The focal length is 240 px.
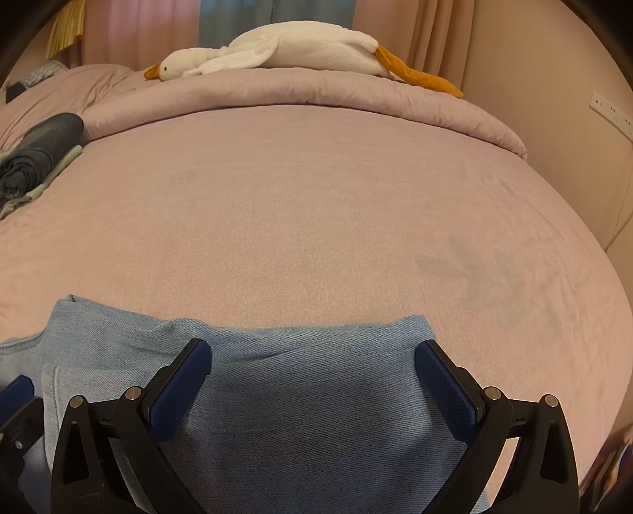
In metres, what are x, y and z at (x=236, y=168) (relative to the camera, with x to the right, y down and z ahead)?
(-0.079, -0.103, 0.223)

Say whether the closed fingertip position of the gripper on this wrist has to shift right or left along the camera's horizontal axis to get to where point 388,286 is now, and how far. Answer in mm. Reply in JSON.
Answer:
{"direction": "right", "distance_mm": 43}

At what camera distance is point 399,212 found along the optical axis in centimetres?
19.6

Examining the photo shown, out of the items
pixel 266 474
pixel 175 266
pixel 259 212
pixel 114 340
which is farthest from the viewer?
pixel 259 212

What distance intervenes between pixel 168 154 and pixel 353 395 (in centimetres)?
33.1

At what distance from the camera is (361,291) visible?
0.139m

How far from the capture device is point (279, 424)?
82mm

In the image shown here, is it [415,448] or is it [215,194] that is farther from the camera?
[215,194]

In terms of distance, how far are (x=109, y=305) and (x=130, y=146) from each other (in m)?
0.336

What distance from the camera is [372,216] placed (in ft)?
0.614

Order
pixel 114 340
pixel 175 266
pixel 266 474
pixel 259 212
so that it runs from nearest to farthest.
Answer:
pixel 266 474 < pixel 114 340 < pixel 175 266 < pixel 259 212

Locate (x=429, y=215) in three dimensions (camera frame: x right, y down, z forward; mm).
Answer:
(103, -49, 199)

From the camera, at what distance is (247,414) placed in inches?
3.28

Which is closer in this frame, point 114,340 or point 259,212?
point 114,340

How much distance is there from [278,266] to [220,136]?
0.257 metres

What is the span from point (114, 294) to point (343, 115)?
0.440 metres

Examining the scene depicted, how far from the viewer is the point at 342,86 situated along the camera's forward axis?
39.0 centimetres

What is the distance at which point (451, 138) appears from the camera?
40.0cm

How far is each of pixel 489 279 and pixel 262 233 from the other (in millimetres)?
175

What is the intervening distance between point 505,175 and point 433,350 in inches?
17.17

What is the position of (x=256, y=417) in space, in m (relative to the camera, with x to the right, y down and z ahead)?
(-0.023, 0.059, 0.083)

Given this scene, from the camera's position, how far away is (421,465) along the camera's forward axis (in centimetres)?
7.2

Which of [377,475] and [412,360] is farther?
[412,360]

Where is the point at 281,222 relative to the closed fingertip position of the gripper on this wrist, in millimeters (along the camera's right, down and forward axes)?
(-25, -71, 44)

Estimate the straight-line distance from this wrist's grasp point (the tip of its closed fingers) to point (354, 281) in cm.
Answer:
4.0

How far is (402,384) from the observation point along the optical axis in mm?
96

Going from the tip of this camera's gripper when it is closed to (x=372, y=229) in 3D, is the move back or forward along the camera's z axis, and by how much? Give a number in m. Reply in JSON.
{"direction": "forward", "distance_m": 0.048}
